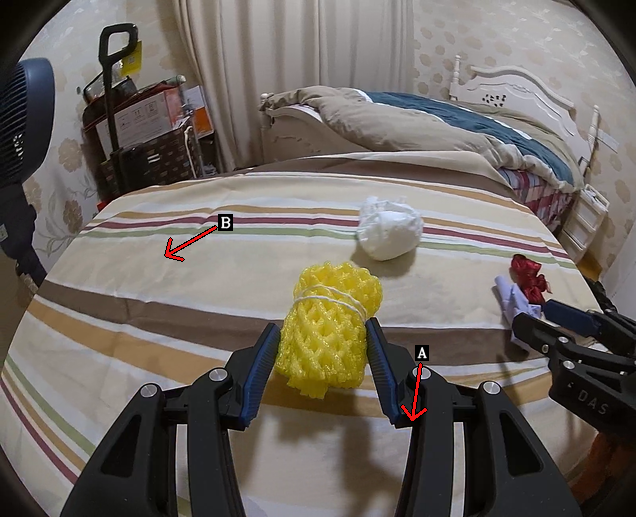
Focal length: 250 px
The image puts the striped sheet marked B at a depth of 21.5 cm.
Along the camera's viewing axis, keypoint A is 6.1 cm out.
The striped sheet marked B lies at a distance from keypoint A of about 24.8 cm.
